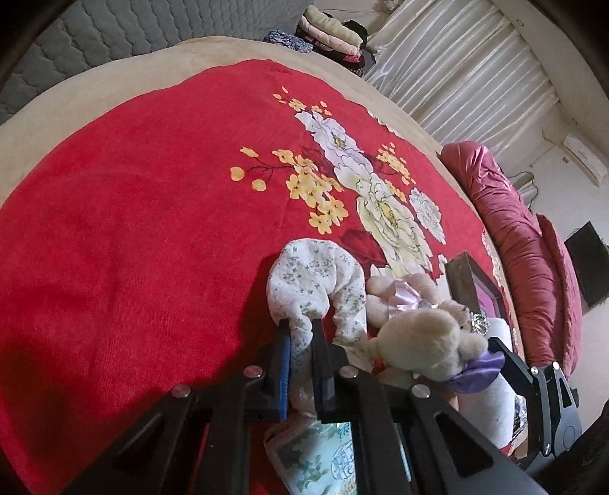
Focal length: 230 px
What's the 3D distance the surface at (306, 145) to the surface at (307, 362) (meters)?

Around 0.246 meters, point to point.

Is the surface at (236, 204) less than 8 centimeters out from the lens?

No

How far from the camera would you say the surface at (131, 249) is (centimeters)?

Approximately 10.2 centimeters.

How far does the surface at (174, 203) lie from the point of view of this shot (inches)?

Approximately 5.1 inches.

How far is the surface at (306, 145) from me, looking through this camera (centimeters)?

Somewhere near 25.7 centimeters.

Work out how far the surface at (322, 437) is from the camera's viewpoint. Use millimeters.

Depth: 88 millimeters.

